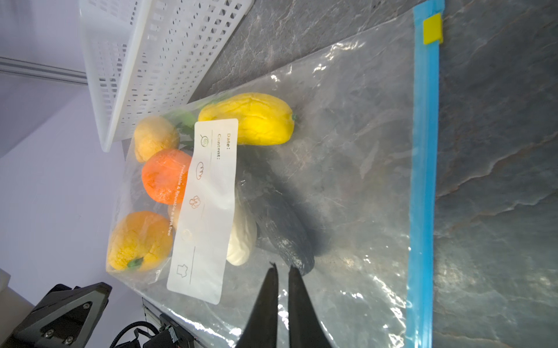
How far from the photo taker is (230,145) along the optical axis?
0.551 ft

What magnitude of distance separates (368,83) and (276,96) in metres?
0.092

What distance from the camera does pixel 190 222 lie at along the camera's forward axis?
17.2cm

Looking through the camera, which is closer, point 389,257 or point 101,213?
point 389,257

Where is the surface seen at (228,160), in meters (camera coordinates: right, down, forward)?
(-0.046, -0.005, 0.168)

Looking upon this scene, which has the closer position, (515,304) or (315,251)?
(515,304)

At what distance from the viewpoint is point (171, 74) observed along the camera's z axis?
232 mm

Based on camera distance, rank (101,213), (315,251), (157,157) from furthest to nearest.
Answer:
1. (101,213)
2. (157,157)
3. (315,251)

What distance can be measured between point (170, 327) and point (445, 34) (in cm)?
67.0

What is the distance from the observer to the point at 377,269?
0.507ft

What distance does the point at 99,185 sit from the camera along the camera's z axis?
2.192 ft

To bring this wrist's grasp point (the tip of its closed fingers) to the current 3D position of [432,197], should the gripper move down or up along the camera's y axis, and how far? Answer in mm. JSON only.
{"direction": "up", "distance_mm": 32}

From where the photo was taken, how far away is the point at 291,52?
7.39 inches

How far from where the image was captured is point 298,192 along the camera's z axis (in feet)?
0.650

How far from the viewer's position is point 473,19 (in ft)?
0.355

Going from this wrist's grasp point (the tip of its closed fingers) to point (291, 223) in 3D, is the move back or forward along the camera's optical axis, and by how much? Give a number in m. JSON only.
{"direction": "forward", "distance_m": 0.088}

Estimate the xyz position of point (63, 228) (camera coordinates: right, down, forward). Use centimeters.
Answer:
(-66.5, 17.6, 59.6)

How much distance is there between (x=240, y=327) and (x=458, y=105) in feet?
1.192

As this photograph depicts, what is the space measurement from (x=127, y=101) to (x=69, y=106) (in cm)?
69.9

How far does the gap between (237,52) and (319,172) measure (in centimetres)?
17.4

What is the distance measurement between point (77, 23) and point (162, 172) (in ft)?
2.065

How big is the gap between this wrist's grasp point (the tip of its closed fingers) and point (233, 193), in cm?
8.5

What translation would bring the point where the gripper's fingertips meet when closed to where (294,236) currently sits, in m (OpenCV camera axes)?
(0.012, 0.008, 0.083)

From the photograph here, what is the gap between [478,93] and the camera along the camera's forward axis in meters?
0.110

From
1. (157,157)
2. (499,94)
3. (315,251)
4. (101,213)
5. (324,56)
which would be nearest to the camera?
(499,94)

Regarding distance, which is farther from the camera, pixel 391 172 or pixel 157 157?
pixel 157 157

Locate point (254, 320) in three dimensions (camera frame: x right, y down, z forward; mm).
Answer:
(-9, 46, 63)
